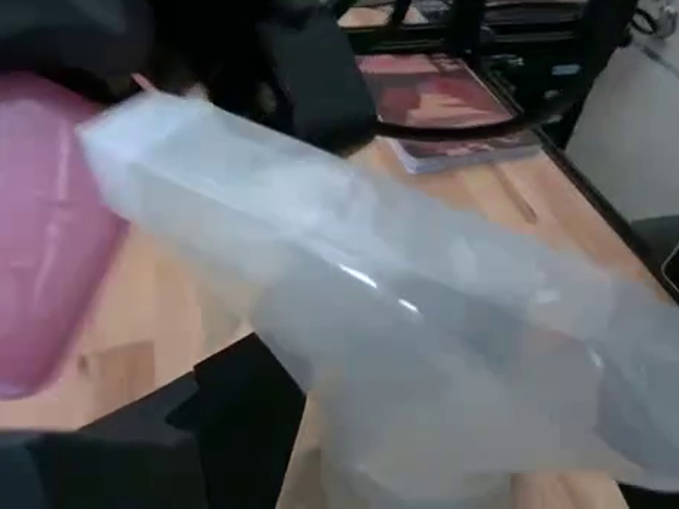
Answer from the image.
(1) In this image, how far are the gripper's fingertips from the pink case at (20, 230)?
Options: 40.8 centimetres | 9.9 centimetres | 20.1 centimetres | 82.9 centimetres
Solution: 9.9 centimetres
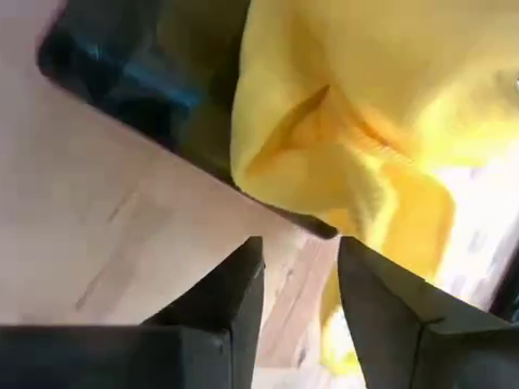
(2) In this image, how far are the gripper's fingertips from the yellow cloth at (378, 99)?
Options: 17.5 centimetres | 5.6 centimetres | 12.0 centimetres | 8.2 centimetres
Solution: 5.6 centimetres
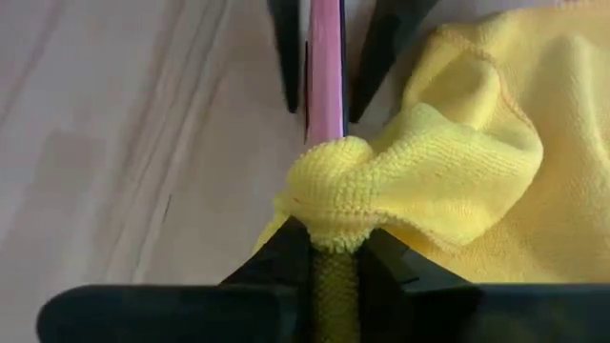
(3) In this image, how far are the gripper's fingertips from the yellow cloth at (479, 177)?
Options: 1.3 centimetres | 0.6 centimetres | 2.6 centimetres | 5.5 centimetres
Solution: 5.5 centimetres
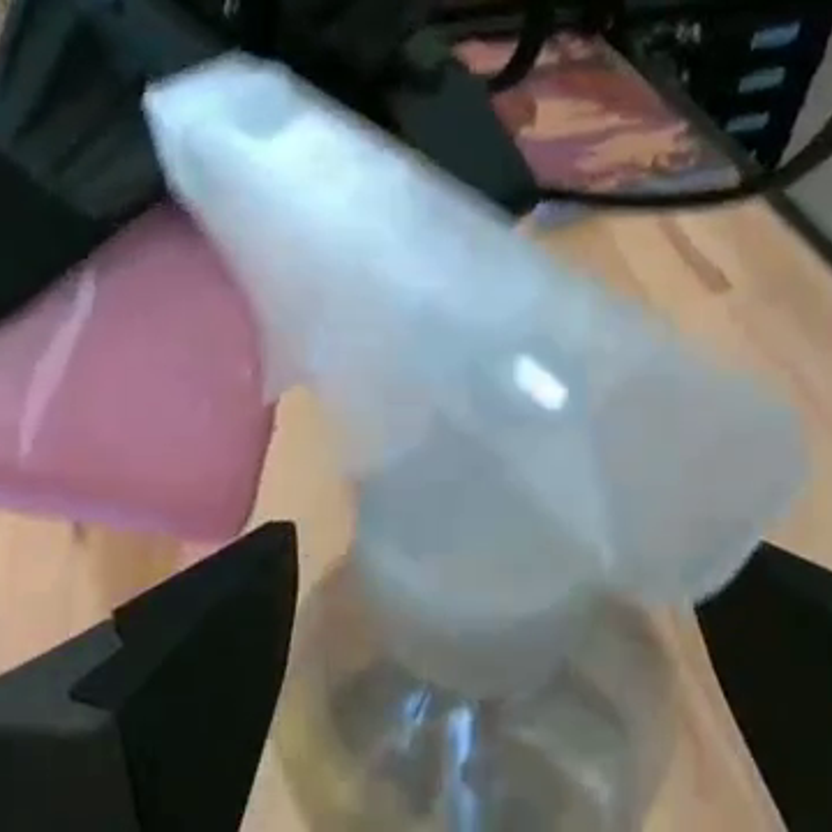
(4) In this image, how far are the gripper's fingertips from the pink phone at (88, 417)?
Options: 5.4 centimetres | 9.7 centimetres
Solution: 9.7 centimetres
